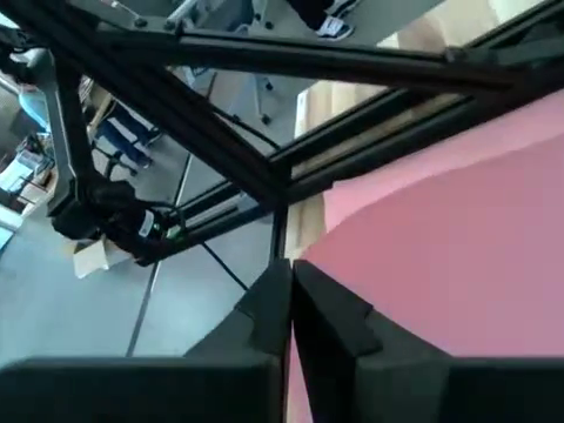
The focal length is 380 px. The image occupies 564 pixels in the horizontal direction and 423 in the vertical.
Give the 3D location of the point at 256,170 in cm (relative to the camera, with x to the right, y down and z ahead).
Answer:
(-2.4, -3.8, 35.6)

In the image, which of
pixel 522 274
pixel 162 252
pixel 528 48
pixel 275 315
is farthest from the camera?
pixel 162 252

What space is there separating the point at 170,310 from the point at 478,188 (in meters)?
1.661

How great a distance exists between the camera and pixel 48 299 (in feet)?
8.701

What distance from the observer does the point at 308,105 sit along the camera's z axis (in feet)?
1.514

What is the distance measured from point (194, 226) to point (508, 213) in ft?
1.070

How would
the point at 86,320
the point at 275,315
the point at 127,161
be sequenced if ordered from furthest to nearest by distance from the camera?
the point at 127,161 → the point at 86,320 → the point at 275,315

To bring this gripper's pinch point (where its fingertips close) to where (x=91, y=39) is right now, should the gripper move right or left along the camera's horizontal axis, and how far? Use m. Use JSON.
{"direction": "left", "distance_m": 0.133}

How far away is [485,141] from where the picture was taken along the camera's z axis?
0.278 metres

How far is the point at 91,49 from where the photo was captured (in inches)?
10.04

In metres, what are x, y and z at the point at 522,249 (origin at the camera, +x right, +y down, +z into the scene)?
(0.139, 0.022, 0.229)

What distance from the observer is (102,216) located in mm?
457

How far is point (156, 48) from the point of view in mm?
258

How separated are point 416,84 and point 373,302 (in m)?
0.156

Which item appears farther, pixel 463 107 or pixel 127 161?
pixel 127 161

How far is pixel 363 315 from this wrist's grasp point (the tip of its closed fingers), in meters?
0.040

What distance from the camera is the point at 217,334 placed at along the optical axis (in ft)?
0.204

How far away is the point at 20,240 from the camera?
3885 millimetres

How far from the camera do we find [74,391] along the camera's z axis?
3.3cm

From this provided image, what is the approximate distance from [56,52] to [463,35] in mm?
336

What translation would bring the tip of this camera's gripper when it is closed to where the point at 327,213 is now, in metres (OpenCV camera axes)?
(0.037, -0.017, 0.242)

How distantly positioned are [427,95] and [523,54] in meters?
0.074

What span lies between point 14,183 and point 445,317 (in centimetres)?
409.2

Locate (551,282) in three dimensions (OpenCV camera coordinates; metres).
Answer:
(0.144, 0.038, 0.211)

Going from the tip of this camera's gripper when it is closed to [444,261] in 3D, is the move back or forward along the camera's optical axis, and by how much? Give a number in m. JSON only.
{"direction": "forward", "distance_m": 0.147}

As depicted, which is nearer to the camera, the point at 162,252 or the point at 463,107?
the point at 463,107

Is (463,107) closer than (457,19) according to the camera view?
Yes
